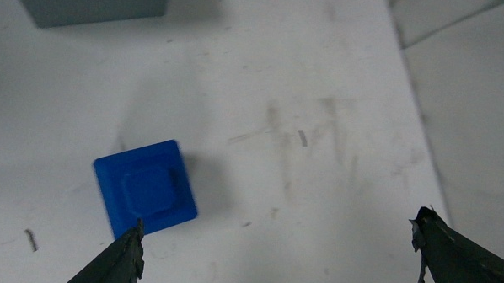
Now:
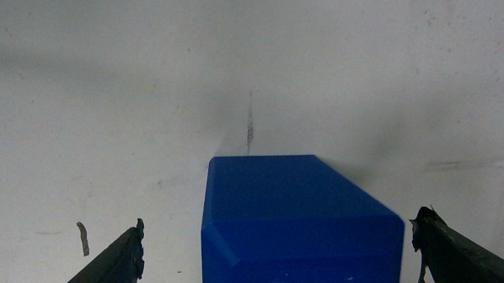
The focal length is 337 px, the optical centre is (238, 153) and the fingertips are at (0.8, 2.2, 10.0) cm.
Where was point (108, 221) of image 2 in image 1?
[46, 223]
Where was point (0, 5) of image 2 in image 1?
out of view
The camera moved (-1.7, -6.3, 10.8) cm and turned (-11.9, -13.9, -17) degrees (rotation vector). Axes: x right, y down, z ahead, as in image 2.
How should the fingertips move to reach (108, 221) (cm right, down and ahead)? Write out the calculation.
In image 1: (46, 223)
Lens distortion: small
With the camera's turn undone = (46, 223) rotated by (11.9, 13.9, 17) degrees = (142, 108)
Disparity in y = 108 − 221 = -113 px
Pixels from centre = 108 − 153 = -45 px
Depth = (focal length × move down − pixels from centre × move ahead) / disparity = (337 × (-6.3) − (-45) × 10.8) / (-113) = (-2123.1 − (-486)) / (-113) = -1637.1 / (-113) = 14.5 cm
Right of the camera = (x − centre x) × depth / focal length = (108 − 238) × 14.5 / 337 = -5.6 cm
Down from the camera = (y − centre y) × depth / focal length = (221 − 153) × 14.5 / 337 = 2.9 cm
Offset = (right, down, depth) − fingertips = (-5.6, 2.9, 14.5) − (0.8, 2.2, 10.0) = (-6.4, 0.7, 4.5) cm
If I closed now, would that point be between the fingertips? no
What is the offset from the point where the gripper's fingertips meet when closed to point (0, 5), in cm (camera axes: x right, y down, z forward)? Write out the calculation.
In image 1: out of view, so can't triangulate
Depth ≈ 12.5 cm
Right of the camera ≈ -9.0 cm
Down from the camera ≈ -5.6 cm
Offset = (right, down, depth) − fingertips = (-9.0, -5.6, 12.5) − (0.8, 2.2, 10.0) = (-9.8, -7.8, 2.5) cm
If I closed now, would that point be between the fingertips? no
